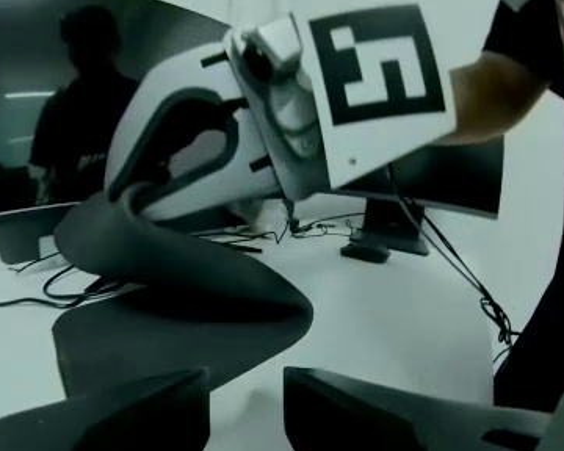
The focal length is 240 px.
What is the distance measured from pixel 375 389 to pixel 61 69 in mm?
447

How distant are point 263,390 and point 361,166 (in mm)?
163

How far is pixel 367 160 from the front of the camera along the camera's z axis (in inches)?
4.13

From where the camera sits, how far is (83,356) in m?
0.140

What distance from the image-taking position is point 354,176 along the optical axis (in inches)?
4.25

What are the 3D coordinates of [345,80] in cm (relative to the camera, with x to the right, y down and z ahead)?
(2.9, -6.3, 9.7)

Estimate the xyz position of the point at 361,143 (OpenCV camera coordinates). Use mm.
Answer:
(35, -36, 103)

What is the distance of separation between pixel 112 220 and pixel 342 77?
0.481ft

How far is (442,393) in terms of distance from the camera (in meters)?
0.155

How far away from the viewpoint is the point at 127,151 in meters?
0.121

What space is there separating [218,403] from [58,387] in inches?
5.06

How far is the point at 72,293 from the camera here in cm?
23.3

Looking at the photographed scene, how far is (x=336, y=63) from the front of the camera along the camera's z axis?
9.6 cm

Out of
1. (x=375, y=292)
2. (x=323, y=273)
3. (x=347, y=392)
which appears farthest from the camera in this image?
(x=323, y=273)

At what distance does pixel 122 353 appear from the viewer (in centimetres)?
15.7

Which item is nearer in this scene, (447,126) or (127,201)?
(447,126)

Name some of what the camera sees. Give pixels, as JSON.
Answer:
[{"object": "curled mat", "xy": [191, 292]}]

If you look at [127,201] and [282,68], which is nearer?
[282,68]
